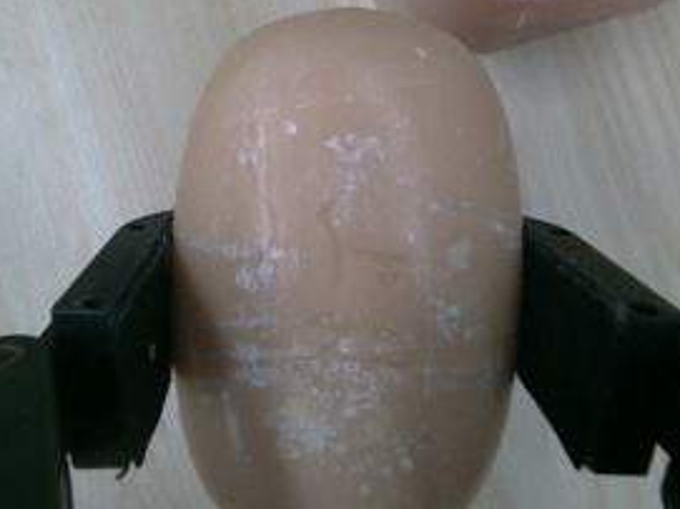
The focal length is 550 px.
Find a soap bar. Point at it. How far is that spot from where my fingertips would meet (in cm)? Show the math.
Where the fingertips would meet: at (328, 239), depth ≈ 11.2 cm
Soap bar: at (347, 264), depth ≈ 7.1 cm
Forward = object depth − fingertip depth = 7.1 − 11.2 = -4.1 cm
Right of the fingertips ≈ -0.1 cm
Down from the fingertips ≈ 0.1 cm
Straight-line distance = √(forward² + right² + down²) = √((-4.1)² + (-0.1)² + 0.1²) = 4.1 cm
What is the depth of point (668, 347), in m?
0.065
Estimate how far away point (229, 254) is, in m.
0.075
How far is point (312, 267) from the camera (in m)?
0.071
